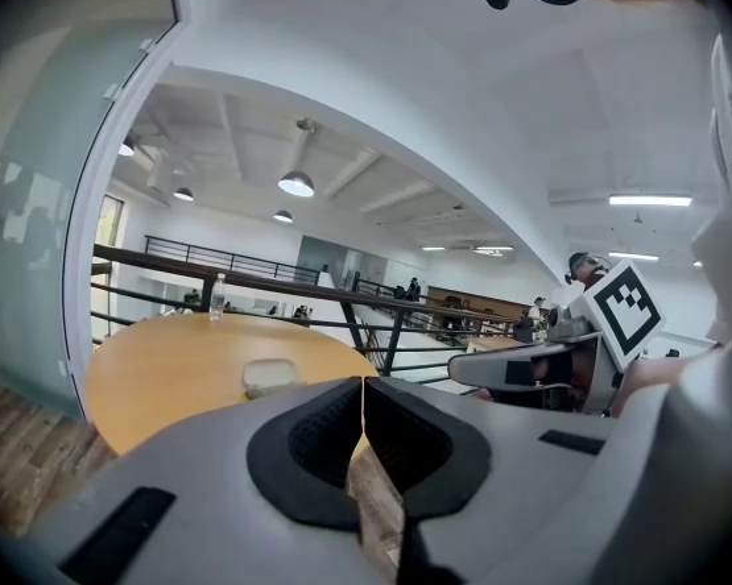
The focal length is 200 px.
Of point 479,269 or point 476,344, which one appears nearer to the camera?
point 476,344

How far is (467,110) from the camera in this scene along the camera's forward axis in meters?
1.432

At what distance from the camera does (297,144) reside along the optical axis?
10.345 ft

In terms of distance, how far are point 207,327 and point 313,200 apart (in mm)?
5838

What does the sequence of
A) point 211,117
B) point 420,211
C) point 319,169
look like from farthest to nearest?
point 420,211 → point 319,169 → point 211,117

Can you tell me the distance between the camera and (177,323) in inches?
26.06

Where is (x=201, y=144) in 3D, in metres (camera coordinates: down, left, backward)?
(-3.257, 3.678, -2.936)

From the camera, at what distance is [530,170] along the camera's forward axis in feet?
6.562

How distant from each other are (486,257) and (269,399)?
661.9 centimetres

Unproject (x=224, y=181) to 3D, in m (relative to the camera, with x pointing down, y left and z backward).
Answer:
(-3.124, 4.013, -4.417)

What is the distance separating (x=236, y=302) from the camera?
530.0cm

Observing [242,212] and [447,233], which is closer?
[242,212]

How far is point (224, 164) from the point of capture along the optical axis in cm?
390.0

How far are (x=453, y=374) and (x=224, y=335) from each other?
0.871 m

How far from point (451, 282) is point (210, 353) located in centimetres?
639.4

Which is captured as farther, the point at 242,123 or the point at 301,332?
the point at 242,123

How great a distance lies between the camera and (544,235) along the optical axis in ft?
8.927

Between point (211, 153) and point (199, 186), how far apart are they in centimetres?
123.1

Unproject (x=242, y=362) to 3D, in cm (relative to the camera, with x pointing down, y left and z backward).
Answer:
(24.2, 41.1, -58.6)

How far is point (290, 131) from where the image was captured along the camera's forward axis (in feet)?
9.733

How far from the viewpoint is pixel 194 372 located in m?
0.449

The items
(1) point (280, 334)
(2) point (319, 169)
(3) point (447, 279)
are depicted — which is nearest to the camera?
(1) point (280, 334)

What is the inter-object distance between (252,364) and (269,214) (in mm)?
5880
